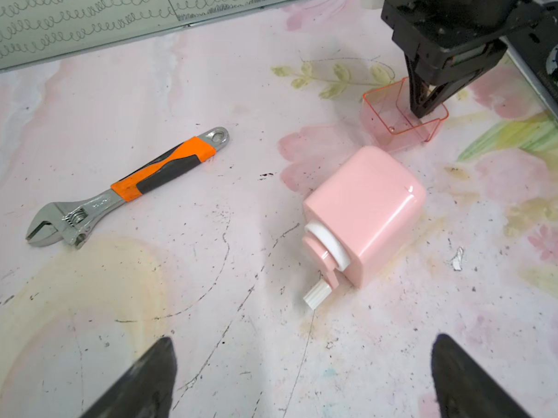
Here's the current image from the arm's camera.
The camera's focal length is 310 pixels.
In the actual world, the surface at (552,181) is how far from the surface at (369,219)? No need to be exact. 188 millimeters
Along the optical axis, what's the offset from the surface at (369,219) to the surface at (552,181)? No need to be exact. 61 millimeters
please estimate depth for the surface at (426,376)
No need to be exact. 211 millimeters
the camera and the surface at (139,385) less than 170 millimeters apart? yes
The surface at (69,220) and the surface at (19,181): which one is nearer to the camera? the surface at (69,220)
